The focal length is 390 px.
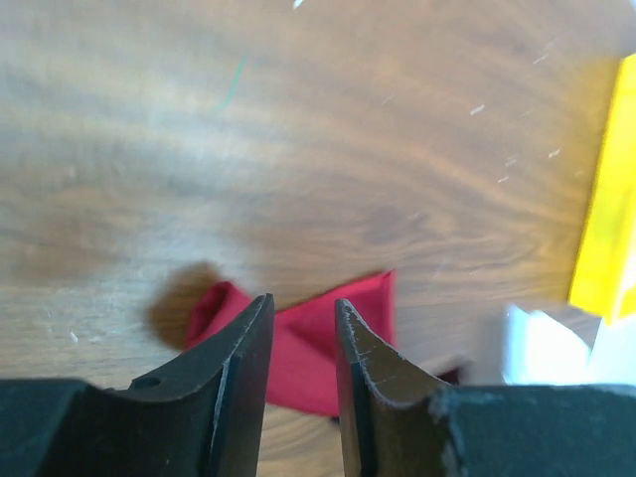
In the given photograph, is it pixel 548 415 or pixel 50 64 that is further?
pixel 50 64

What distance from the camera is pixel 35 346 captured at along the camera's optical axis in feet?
0.575

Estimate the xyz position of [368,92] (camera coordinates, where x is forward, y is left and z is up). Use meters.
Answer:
(0.262, -0.030, 0.101)

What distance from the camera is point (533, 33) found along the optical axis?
1.209 ft

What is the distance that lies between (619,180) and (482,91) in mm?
307

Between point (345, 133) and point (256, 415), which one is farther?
point (345, 133)

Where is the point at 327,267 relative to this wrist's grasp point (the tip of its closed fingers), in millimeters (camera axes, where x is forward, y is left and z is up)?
(124, -10, 6)

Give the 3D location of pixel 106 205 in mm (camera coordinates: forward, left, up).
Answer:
(181, 102, 17)

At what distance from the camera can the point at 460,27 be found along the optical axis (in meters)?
0.305

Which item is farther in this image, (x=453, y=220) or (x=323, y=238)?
(x=453, y=220)

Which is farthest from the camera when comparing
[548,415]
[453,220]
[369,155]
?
[453,220]

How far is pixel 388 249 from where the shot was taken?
306 millimetres

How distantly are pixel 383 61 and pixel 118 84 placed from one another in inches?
6.66

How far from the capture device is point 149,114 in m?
0.184

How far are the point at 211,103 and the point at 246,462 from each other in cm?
16.8

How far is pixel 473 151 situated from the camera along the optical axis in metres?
0.348

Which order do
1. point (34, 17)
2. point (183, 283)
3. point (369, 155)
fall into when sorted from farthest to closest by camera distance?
point (369, 155) → point (183, 283) → point (34, 17)

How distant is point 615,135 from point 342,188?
46.2 centimetres

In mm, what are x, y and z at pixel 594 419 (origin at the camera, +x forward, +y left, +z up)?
(32, -22, -15)

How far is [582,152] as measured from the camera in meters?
0.493

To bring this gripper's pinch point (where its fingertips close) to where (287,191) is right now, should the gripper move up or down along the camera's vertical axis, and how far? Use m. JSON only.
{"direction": "up", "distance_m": 0.055}

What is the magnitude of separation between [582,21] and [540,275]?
0.967ft

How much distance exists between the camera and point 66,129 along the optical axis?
0.165m

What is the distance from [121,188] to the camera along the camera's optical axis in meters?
0.183

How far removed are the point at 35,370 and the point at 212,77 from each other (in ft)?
0.539

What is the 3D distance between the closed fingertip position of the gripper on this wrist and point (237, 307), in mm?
91

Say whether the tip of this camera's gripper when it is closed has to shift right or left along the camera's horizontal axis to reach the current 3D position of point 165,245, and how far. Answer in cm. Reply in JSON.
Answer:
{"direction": "left", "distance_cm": 7.5}
